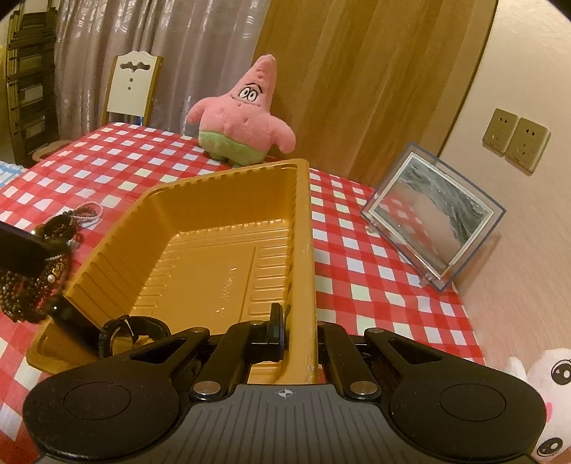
Checking: how far is the chair seen at (132, 86) from my camera right now?
45.1 inches
Looking at this photo, what's the depth of the pink star-shaped plush seen at (243, 114)?
18.1 inches
Estimate depth: pixel (428, 120).
20.6 inches
I want to know how far pixel (348, 59) is from the camera.
18.4 inches
From where the camera is, is the yellow ribbed plastic tray seen at (221, 250) the more distant one compared to pixel (254, 94)?
no
